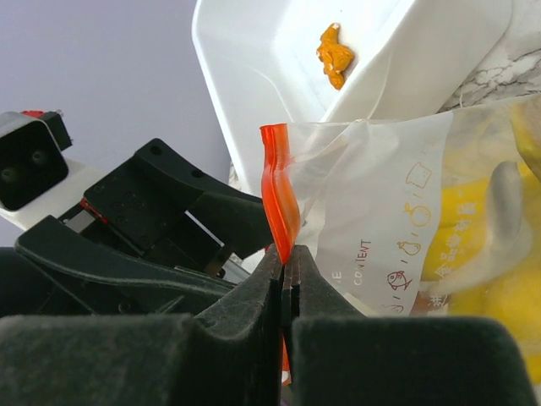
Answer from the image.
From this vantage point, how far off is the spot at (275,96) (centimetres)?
57.0 cm.

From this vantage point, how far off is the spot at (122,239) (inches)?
8.6 in.

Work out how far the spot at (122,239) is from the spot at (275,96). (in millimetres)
408 mm.

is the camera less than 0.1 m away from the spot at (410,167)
No.

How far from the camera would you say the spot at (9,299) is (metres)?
0.204 m.

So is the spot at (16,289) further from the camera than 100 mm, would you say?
Yes.

